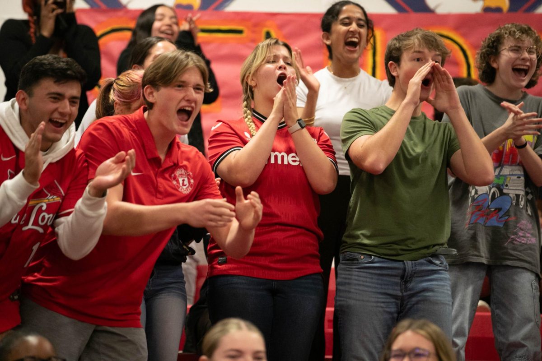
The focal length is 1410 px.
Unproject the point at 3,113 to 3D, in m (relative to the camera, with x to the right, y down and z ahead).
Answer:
(-0.97, -0.24, 5.09)

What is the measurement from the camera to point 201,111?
1055cm

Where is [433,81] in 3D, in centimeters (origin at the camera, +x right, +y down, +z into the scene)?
(76, -46, 662)

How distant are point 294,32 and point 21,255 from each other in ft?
19.7

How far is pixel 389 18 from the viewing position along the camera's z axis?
35.7 ft

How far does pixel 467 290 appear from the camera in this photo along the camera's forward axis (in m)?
6.98

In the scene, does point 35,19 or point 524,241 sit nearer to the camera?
point 524,241

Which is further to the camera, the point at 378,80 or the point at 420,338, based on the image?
the point at 378,80

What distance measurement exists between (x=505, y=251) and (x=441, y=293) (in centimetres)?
112

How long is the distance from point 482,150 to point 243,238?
1390 mm

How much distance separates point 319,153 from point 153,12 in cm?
353

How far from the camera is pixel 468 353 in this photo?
816 cm

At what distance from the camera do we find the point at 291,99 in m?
6.40

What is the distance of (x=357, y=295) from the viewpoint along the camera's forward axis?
599 cm

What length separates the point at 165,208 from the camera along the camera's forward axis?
16.7ft

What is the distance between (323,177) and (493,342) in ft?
8.12

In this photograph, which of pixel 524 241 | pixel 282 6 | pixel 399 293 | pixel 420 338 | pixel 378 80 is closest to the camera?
pixel 420 338

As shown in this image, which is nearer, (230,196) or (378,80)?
(230,196)

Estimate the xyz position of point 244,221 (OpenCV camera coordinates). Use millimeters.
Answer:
(-101, 158, 5387)

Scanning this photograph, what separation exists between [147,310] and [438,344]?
164 centimetres

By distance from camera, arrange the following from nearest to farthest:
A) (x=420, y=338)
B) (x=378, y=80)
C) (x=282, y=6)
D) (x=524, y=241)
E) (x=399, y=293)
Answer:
(x=420, y=338) → (x=399, y=293) → (x=524, y=241) → (x=378, y=80) → (x=282, y=6)

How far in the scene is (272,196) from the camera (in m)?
6.21

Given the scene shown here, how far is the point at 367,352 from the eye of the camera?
588 centimetres
